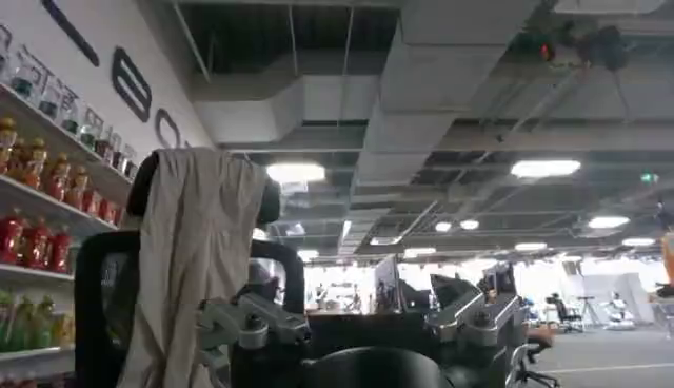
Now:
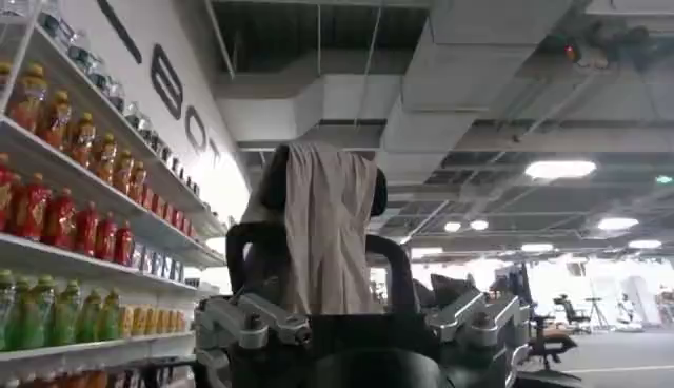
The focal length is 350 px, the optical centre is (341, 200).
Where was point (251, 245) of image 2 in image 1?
moved
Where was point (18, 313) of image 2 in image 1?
out of view
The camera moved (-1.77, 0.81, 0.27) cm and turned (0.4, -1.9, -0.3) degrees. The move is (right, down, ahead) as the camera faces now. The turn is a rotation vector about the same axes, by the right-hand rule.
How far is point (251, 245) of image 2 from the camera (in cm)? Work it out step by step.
Same point in image 1: it moved, so can't triangulate
Estimated depth ~ 49.1 cm
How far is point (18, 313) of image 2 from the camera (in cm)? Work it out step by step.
Same point in image 1: out of view, so can't triangulate
Estimated depth ~ 64.8 cm
